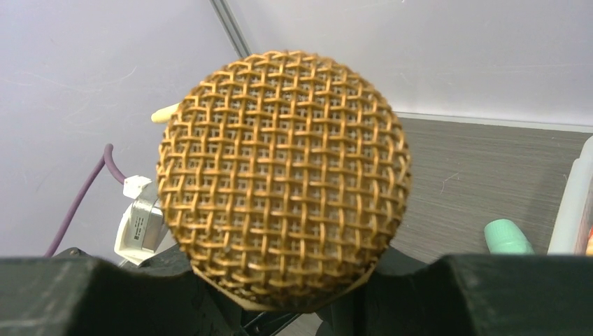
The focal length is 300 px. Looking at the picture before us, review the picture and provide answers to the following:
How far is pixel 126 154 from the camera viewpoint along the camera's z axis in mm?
711

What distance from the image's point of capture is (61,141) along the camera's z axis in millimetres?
615

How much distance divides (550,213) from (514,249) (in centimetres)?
10.5

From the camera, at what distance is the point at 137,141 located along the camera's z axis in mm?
722

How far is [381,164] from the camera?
0.217 feet

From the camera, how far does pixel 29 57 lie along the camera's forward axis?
555 millimetres

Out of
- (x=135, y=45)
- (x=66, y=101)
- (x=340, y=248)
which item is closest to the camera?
(x=340, y=248)

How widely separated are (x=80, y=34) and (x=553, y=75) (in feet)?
2.826

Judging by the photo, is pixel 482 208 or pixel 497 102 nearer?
pixel 482 208

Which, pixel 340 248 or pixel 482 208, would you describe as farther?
pixel 482 208

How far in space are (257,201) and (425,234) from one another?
17.49 inches

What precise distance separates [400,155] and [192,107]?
0.047 meters

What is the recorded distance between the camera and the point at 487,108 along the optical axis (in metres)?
0.575

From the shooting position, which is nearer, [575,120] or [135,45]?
[575,120]

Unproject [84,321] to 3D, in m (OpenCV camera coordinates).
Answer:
(-0.024, 0.017, 0.034)

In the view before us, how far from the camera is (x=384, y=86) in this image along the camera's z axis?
68.9 centimetres

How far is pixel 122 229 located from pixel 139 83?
59.0 centimetres

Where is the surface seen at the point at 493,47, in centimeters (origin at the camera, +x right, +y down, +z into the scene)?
(33.6, -20.7, 50.0)

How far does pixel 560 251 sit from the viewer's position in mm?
274

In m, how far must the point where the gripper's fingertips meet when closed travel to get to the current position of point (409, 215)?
0.381

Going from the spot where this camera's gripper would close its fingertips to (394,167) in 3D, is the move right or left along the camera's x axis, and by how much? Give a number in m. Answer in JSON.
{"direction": "right", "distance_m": 0.025}

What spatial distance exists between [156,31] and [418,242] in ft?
2.334

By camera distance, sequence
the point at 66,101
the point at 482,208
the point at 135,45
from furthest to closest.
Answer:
the point at 135,45
the point at 66,101
the point at 482,208

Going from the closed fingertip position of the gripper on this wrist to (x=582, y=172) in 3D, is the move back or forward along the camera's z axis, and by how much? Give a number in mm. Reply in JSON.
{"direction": "forward", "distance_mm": 165}

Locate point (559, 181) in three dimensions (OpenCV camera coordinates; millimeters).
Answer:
(377, 14, 422)

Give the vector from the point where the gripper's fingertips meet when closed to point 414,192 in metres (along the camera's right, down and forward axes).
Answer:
(0.207, 0.017, 0.356)

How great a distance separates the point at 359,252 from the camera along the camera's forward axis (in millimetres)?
61
